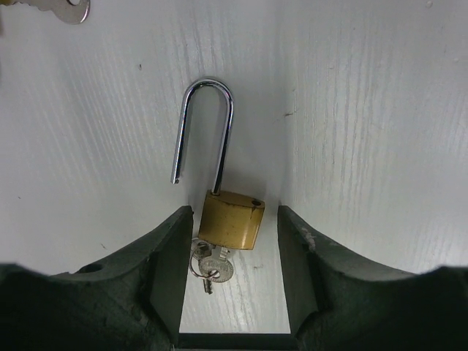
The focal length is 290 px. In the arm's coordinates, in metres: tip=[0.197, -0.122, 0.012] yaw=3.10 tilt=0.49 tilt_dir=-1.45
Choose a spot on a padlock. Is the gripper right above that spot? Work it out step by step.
Padlock: at (231, 215)
Where the gripper would land: (233, 211)
Gap right in the picture ≈ 0.000 m
Gap up in the picture ≈ 0.003 m
Picture right, in the arm's axes = (cos(yaw), sin(yaw)) = (cos(3.10), sin(3.10)) = (-0.999, 0.042)
Picture up, in the arm's axes = (-sin(yaw), cos(yaw)) = (-0.042, -0.999)
Move = gap right × picture right + gap up × picture up = 0.000 × (-0.999, 0.042) + 0.003 × (-0.042, -0.999) = (0.000, -0.003) m
New position = tip + move = (0.197, -0.122) + (0.000, -0.003) = (0.197, -0.125) m
Length of the move = √(0.000² + (-0.003)²) = 0.003 m
Lined up (within 0.02 m)? 0.003 < 0.02, so yes
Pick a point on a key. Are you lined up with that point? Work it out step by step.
Key: at (72, 14)
Where the gripper would land: (233, 211)
Gap right in the picture ≈ -0.067 m
Gap up in the picture ≈ 0.092 m
Picture right, in the arm's axes = (cos(yaw), sin(yaw)) = (cos(3.10), sin(3.10)) = (-0.999, 0.042)
Picture up, in the arm's axes = (-sin(yaw), cos(yaw)) = (-0.042, -0.999)
Move = gap right × picture right + gap up × picture up = -0.067 × (-0.999, 0.042) + 0.092 × (-0.042, -0.999) = (0.063, -0.095) m
New position = tip + move = (0.197, -0.122) + (0.063, -0.095) = (0.260, -0.217) m
Length of the move = √(0.063² + (-0.095)²) = 0.114 m
Lined up (within 0.02 m)? 0.114 ≥ 0.02, so no
